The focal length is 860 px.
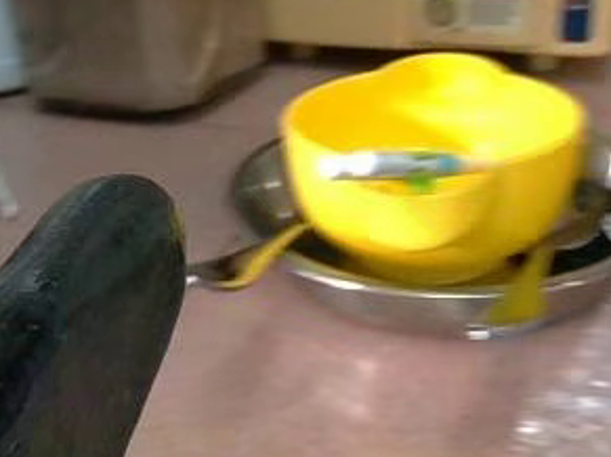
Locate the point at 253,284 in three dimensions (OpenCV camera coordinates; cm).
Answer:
(-1.9, 2.0, 31.3)

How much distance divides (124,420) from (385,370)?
0.17 m

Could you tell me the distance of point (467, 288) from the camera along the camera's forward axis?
25.3 cm

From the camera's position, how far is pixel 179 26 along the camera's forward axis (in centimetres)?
44.3

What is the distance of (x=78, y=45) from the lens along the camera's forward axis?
455 millimetres

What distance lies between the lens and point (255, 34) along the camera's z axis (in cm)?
50.7

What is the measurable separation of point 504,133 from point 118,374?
271 mm

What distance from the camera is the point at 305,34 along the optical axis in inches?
20.46

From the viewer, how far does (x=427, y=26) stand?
492 millimetres

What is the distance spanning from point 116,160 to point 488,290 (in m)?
0.24

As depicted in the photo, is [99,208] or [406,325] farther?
[406,325]

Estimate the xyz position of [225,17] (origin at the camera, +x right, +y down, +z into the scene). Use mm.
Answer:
(-44, -118, 473)

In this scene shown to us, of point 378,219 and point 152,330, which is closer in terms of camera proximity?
point 152,330

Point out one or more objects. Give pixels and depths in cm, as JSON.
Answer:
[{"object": "steel dish", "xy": [402, 305], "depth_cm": 26.0}, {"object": "bowl", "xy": [433, 227], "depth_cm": 25.1}]

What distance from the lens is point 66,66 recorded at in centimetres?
46.5

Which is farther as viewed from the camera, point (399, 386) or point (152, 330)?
point (399, 386)

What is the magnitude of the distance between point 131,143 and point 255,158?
138 mm

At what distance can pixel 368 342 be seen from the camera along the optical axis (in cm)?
27.3
